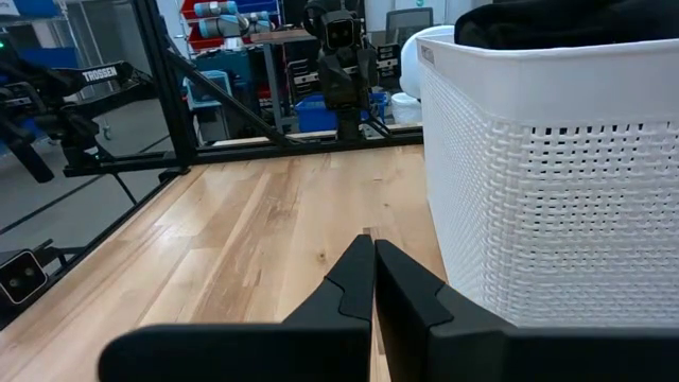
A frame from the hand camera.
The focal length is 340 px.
Distance from the spot at (194, 337) to the spot at (314, 106)?
[A] 127 centimeters [B] 219 centimeters
B
I want to know how far the spot at (36, 360) is from the camera.
[A] 30 centimeters [B] 52 centimeters
A
Depth comparison between the spot at (314, 106) and the spot at (644, 94): which is farther?
[A] the spot at (314, 106) [B] the spot at (644, 94)
A
